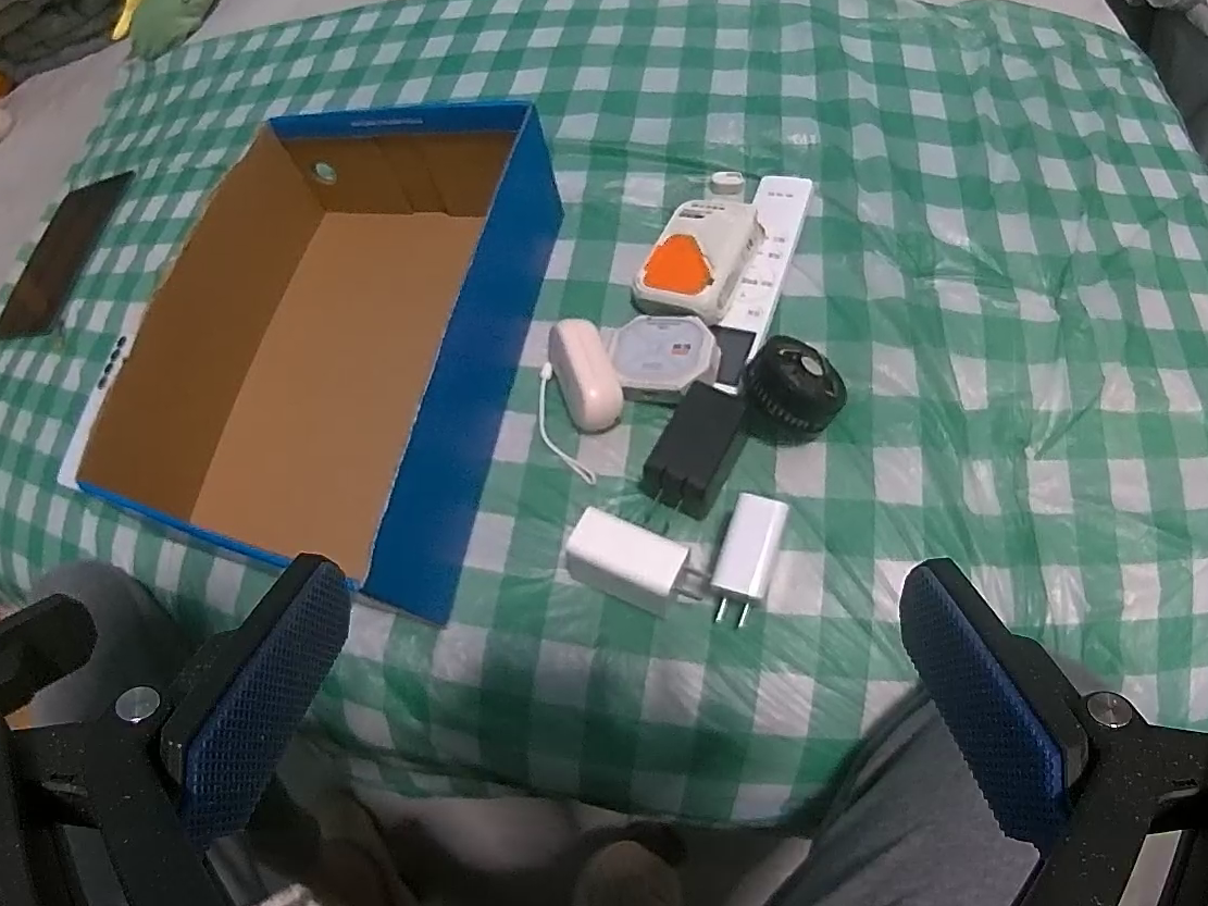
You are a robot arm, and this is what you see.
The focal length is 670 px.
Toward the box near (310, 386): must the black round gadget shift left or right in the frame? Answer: left
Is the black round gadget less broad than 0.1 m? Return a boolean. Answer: true
